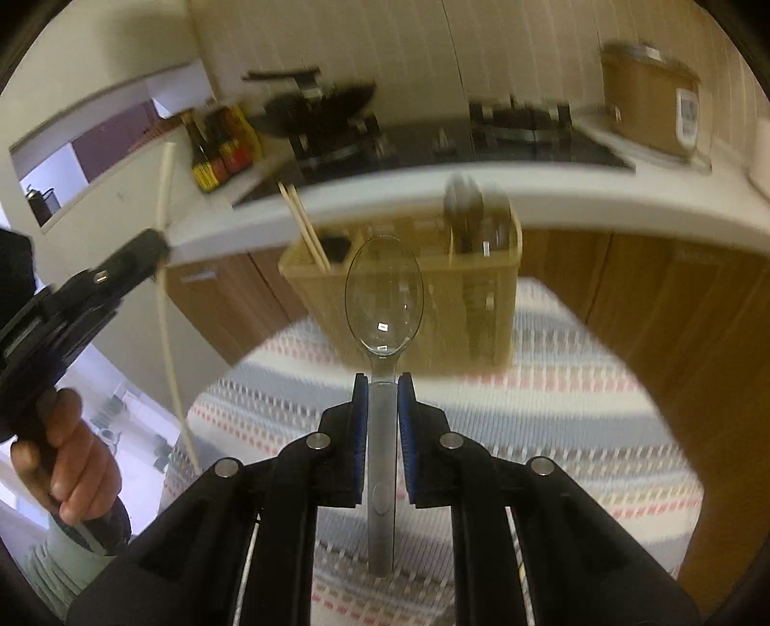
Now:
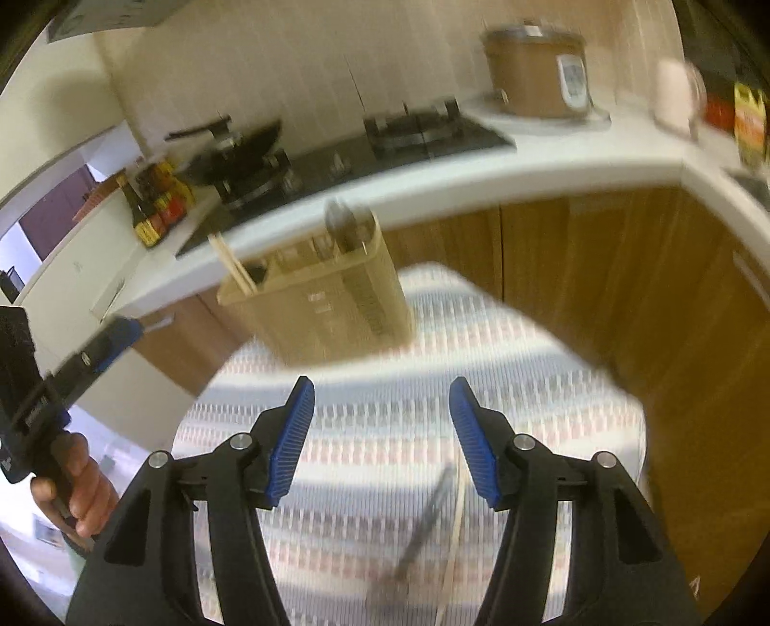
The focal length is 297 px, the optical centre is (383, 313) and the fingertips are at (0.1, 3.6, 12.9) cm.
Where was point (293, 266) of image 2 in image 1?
[384, 249]
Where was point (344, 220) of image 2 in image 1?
[469, 208]
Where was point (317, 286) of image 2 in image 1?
[424, 282]
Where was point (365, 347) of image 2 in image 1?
[451, 364]
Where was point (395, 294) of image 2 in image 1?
[511, 311]
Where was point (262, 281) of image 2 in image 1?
[342, 259]
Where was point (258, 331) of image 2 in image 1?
[318, 313]
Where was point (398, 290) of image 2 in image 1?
[513, 307]
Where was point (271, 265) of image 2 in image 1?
[356, 239]
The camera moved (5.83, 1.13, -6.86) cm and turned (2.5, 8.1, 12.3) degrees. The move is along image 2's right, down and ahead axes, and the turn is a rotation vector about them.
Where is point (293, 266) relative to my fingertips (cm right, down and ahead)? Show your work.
Match in image 1: (384, 249)
Lens distortion: too large to triangulate
Estimated depth: about 33.9 cm
Right of the camera: about -10.8 cm
Down from the camera: about -5.6 cm
From the fingertips = (right, down, depth) - fingertips = (-10.8, -5.6, 33.9) - (0.1, 3.6, 12.9) = (-10.9, -9.2, 21.0) cm
Between the fingers? no
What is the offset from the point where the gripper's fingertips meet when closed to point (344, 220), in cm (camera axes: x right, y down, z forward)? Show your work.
Match in image 1: (469, 208)
Lens distortion: too large to triangulate
Estimated depth: about 29.5 cm
Right of the camera: about -4.0 cm
Down from the camera: about -9.6 cm
From the fingertips = (right, down, depth) - fingertips = (-4.0, -9.6, 29.5) - (0.1, 3.6, 12.9) = (-4.1, -13.2, 16.6) cm
Between the fingers? no
